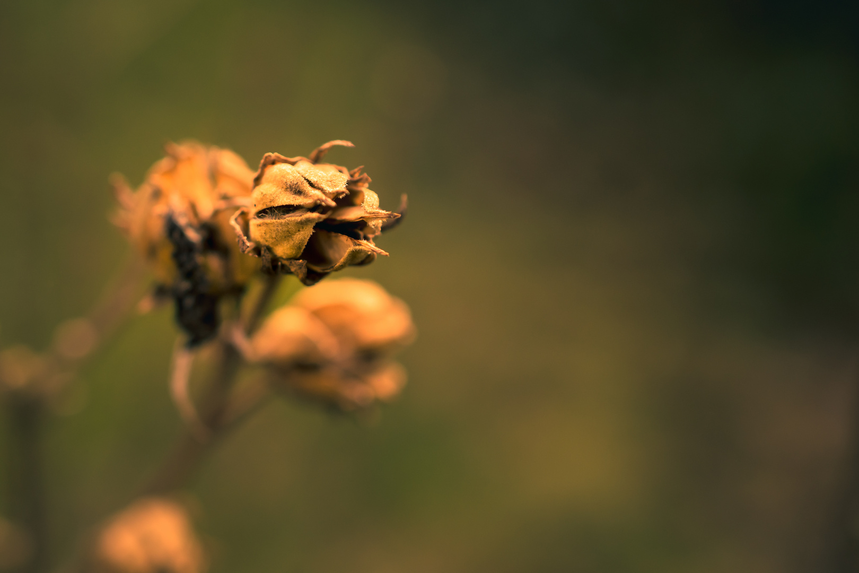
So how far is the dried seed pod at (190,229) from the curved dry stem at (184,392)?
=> 0.6 inches
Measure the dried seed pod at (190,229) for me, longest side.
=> 0.7 inches
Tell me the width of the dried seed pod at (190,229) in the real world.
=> 0.4 inches
